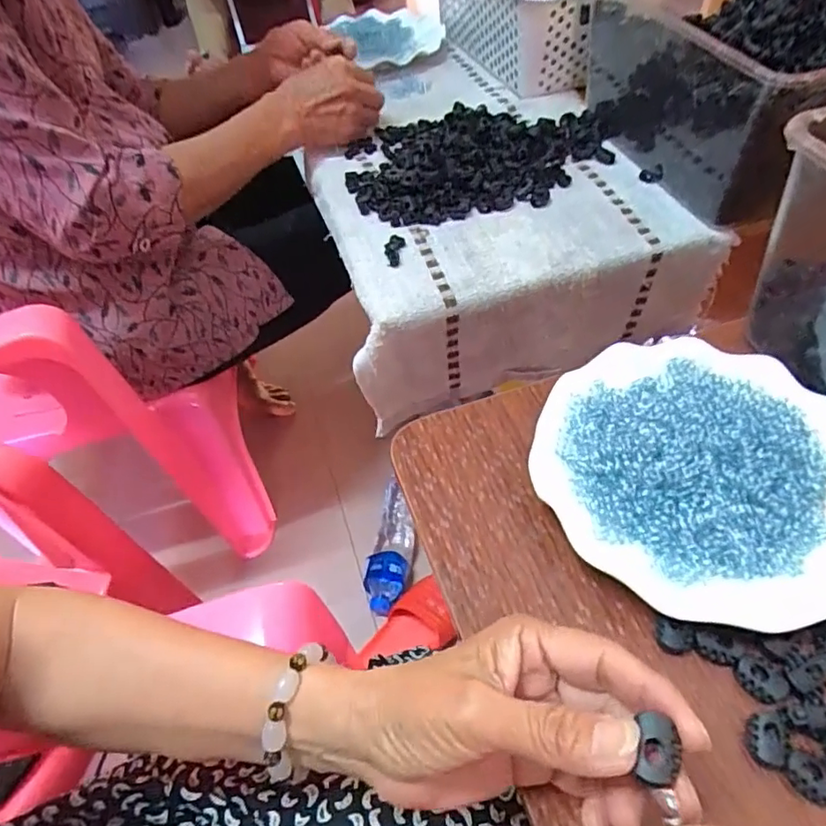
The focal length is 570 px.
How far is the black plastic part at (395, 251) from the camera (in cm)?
54.3
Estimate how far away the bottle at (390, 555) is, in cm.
88.1
